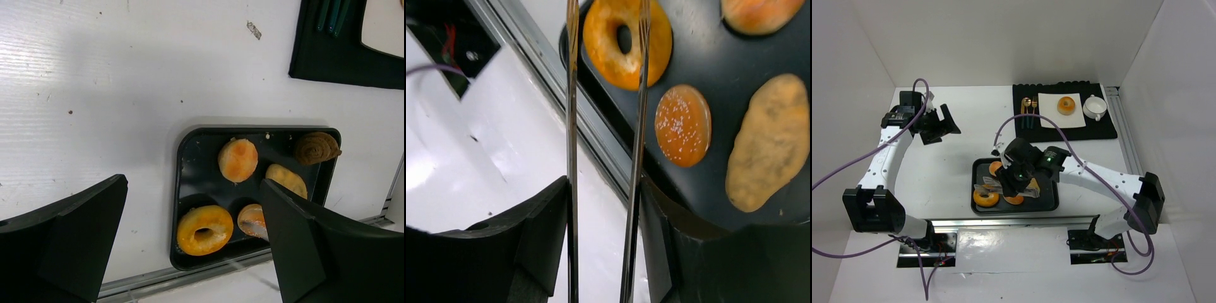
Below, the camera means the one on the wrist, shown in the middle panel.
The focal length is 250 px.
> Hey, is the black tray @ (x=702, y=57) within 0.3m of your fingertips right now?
Yes
